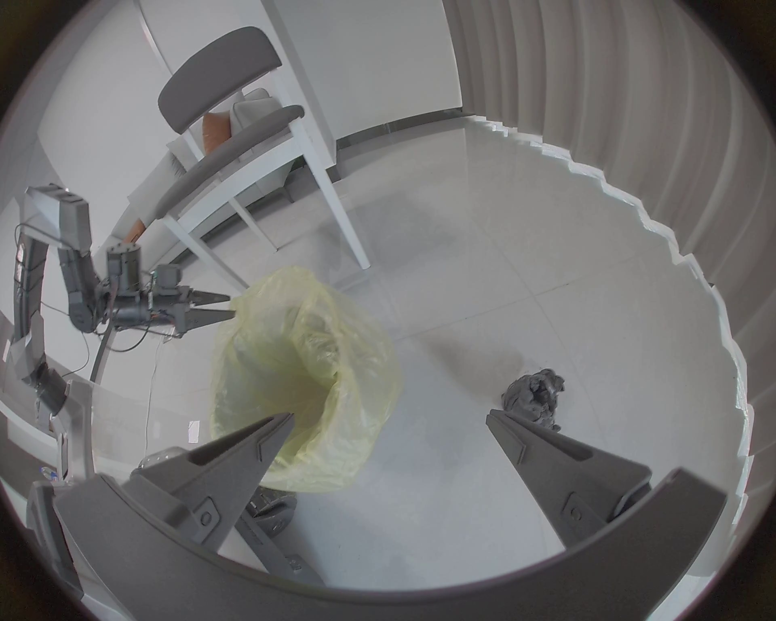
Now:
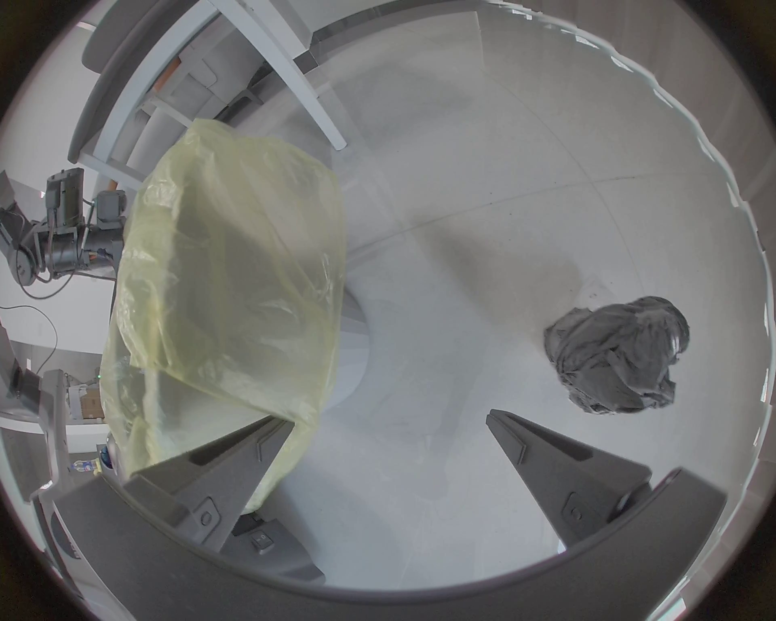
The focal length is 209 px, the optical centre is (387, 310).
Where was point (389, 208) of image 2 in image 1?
[401, 319]
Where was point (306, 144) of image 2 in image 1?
[336, 257]
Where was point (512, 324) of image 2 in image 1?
[480, 393]
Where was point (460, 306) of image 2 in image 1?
[447, 383]
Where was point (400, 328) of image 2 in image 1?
[409, 398]
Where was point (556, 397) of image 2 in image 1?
hidden
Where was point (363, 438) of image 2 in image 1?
[383, 476]
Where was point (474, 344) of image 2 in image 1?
[457, 406]
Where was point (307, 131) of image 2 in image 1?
[336, 245]
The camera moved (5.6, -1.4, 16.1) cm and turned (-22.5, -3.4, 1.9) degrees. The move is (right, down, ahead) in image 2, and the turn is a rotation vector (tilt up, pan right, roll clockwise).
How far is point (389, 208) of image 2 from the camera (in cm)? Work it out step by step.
Same point in image 1: (401, 319)
Lens distortion: small
With the camera's turn undone = (401, 319) rotated by (22.5, 3.4, -1.9) degrees = (414, 233)
Parallax in x = 414 - 389 = 25 px
Pixels from centre = 414 - 387 = 27 px
Depth = (focal length × move right - pixels from centre × move ahead) / parallax = (209 × 5.6 - 27 × 16.1) / 25 = (1170.4 - 434.7) / 25 = 735.7 / 25 = 29.4 cm
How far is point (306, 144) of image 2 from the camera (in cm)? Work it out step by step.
Same point in image 1: (336, 257)
Lens distortion: too large to triangulate
Depth by eye ≈ 41.4 cm
